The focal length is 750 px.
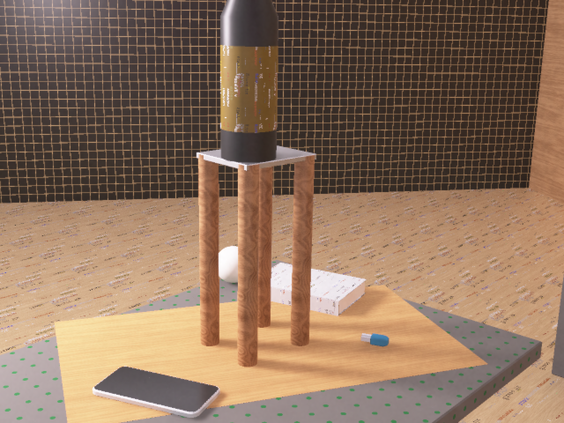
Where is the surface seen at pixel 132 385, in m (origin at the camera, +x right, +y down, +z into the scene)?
(-0.195, 0.228, 0.975)

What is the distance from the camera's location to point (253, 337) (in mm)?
1040

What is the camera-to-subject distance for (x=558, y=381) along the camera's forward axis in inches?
93.02

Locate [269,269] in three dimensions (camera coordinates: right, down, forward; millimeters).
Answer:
(-20, 90, 1158)

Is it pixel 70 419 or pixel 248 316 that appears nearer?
pixel 70 419

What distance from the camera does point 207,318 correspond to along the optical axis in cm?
109.9

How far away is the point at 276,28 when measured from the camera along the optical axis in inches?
37.95

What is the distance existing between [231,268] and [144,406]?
0.43m

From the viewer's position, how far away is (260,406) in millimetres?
946

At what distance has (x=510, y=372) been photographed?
107.5cm

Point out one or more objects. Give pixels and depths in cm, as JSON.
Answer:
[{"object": "plug", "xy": [375, 339], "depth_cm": 111.8}, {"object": "book", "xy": [322, 292], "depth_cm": 125.9}, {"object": "phone", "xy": [157, 391], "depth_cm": 96.1}]

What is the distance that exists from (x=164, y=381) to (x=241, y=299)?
0.15m

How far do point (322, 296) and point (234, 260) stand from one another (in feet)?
0.61

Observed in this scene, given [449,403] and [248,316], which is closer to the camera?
[449,403]

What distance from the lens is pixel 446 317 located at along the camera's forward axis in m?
1.23

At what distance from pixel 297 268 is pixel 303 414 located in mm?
231

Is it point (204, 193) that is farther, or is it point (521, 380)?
point (521, 380)

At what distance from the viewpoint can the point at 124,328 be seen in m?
1.17
